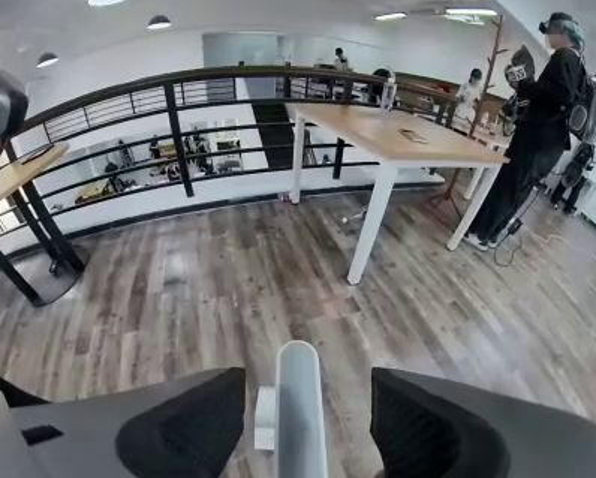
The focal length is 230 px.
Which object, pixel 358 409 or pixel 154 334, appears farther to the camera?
pixel 154 334

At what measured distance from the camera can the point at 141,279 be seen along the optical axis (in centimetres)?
117.7

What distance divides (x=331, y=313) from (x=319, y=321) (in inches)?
3.01

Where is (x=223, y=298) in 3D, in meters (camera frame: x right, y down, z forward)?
(-0.387, 0.306, 1.120)

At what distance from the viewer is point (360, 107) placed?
153.4 centimetres

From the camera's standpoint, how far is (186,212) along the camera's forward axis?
5.535 ft

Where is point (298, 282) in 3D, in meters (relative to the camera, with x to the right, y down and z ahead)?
(0.003, 0.238, 1.223)

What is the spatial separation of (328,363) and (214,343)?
515 mm

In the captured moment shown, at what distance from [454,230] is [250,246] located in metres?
1.687

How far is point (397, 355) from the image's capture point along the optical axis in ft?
2.955

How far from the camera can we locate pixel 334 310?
3.578 feet

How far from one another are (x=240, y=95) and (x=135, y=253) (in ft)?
20.293

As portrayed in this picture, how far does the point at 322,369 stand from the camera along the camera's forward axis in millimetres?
856

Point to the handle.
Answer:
[300,465]

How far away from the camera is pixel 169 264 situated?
1.284 meters

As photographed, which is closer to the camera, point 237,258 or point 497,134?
point 237,258

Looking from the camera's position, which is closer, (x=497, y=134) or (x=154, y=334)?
(x=154, y=334)

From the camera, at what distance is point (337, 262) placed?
135.4 cm
